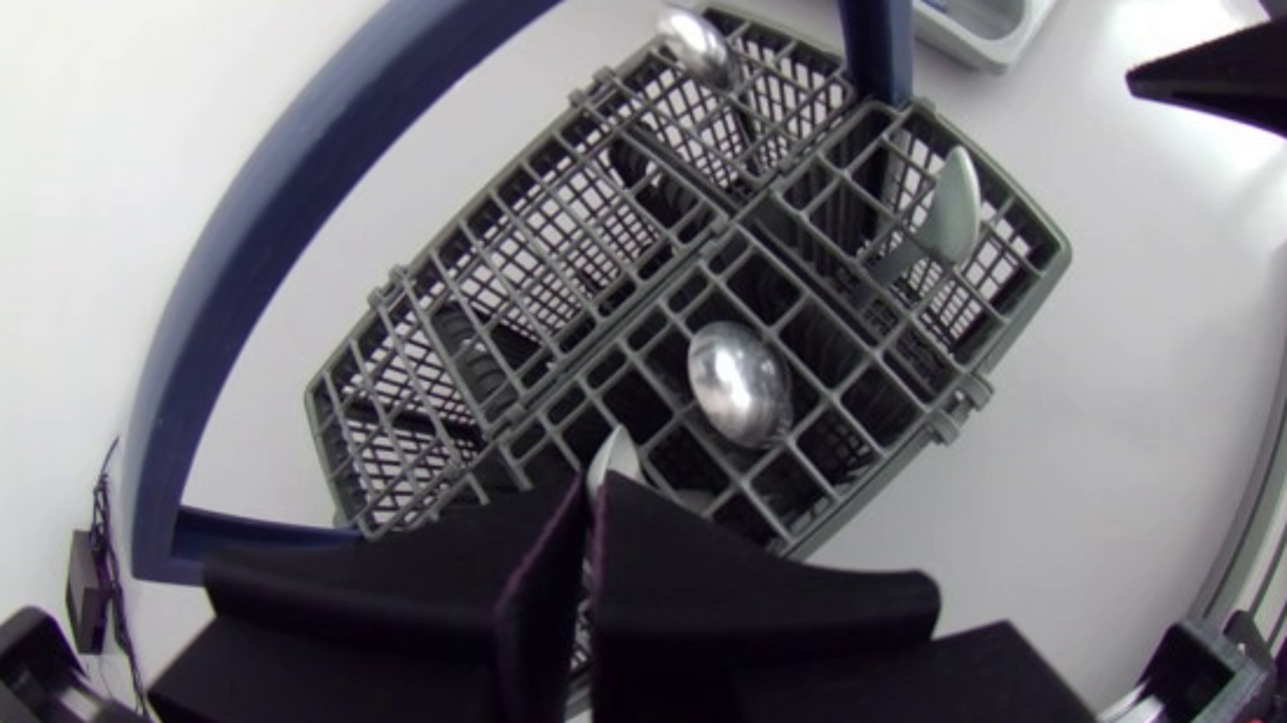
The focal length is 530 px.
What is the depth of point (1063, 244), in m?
0.098
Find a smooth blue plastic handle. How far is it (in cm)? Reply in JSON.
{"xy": [471, 1], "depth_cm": 4.5}
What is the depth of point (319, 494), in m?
0.324
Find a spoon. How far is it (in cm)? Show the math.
Pixel: (735, 370)
Edges: (702, 331), (776, 433)
Span in the image = √((776 - 702)² + (433 - 331)²) = 126 px
True span ≈ 2.7 cm
Depth = focal length × true span / span in the image = 530 × 2.7 / 126 = 11.4 cm
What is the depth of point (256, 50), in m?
0.441
